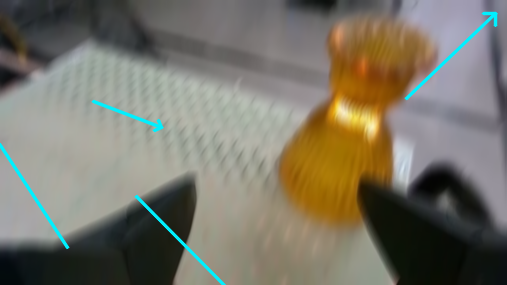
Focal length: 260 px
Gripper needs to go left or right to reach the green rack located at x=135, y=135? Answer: left
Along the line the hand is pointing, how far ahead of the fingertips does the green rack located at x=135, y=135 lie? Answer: about 3.2 in
